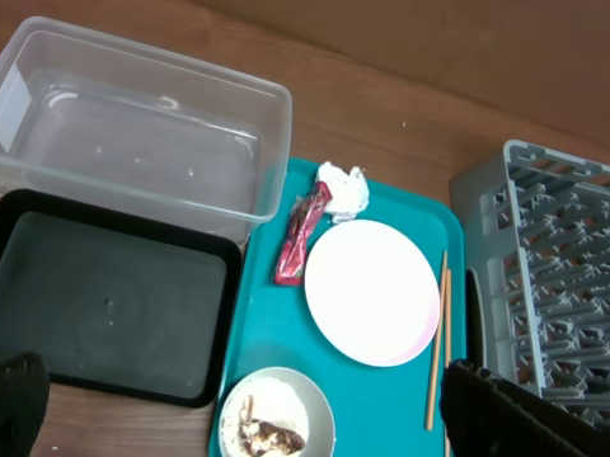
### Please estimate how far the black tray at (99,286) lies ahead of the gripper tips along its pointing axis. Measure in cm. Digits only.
31.5

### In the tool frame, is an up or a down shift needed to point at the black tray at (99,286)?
down

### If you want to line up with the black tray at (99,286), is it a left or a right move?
left

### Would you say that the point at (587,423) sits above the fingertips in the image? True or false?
False

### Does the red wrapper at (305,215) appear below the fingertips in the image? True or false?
False

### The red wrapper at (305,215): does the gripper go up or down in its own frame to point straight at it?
down

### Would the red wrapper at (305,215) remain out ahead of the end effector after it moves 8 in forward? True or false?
True

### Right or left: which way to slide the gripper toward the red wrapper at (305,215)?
right

